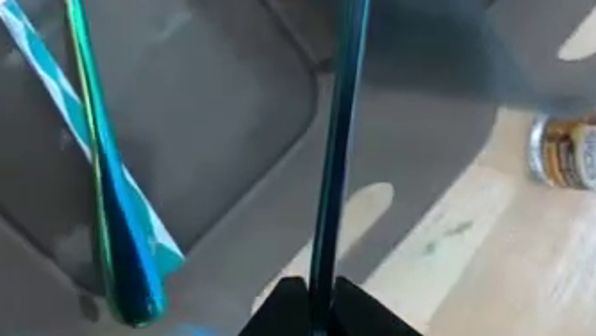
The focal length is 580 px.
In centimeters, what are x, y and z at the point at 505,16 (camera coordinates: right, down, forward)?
(8.6, -6.3, 25.2)

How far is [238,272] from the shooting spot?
0.22m

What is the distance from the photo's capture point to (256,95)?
218 millimetres

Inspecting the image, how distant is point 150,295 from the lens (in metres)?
0.18

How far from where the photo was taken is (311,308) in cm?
9.0

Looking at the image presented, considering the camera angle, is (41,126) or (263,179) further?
(263,179)

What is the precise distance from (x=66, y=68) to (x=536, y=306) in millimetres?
249

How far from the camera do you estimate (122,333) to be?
0.654 feet

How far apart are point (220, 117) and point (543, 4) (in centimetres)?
13.8

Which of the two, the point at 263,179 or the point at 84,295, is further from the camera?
the point at 263,179

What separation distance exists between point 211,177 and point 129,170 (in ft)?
0.10

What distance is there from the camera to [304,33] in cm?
22.3

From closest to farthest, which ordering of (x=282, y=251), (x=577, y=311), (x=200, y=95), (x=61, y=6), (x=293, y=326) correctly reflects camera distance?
(x=293, y=326) < (x=61, y=6) < (x=200, y=95) < (x=282, y=251) < (x=577, y=311)

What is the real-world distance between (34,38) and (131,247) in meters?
0.07

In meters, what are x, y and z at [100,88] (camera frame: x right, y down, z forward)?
(-0.063, -0.025, 0.181)

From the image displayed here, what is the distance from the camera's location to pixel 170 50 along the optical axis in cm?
20.1

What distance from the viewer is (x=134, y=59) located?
0.642ft

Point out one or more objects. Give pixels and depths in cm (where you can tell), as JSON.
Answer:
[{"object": "grey bin", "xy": [198, 67], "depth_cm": 20.7}, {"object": "iridescent spoon", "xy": [343, 102]}]
